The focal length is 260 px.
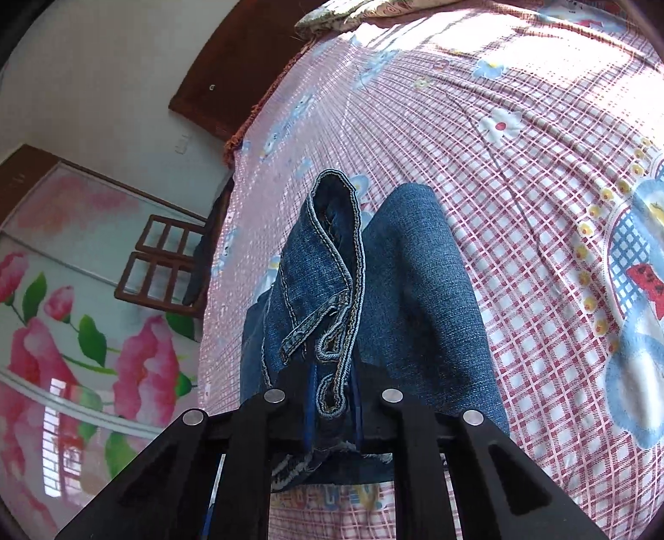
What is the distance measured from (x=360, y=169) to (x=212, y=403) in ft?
1.611

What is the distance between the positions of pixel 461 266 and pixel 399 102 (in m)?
0.286

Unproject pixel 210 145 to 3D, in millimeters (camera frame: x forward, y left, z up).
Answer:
(1605, 872, 907)

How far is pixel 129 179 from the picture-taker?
1.583m

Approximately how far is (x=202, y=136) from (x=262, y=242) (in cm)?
158.3

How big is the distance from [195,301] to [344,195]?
1186mm

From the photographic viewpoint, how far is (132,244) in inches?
56.09

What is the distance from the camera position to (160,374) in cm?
112.4

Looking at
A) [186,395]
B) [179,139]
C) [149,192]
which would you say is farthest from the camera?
[149,192]

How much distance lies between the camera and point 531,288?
12.5cm

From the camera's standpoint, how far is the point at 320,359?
0.367 feet

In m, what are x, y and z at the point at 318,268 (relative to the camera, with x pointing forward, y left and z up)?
(0.145, 0.007, 0.001)

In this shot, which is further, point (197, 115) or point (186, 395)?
point (197, 115)

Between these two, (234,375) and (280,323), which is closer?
(280,323)

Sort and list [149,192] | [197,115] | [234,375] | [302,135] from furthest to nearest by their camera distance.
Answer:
[149,192]
[197,115]
[302,135]
[234,375]

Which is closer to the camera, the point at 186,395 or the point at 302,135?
the point at 302,135

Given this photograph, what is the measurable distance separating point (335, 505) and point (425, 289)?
19.7cm

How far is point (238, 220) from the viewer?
74.1 centimetres

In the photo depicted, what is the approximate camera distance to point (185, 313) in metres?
1.116

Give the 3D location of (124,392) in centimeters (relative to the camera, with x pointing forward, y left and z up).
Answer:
(91.8, 105.4, -60.6)

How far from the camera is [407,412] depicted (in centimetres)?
7.0

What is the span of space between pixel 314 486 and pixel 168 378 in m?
1.352

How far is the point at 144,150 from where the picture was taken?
146.8 centimetres
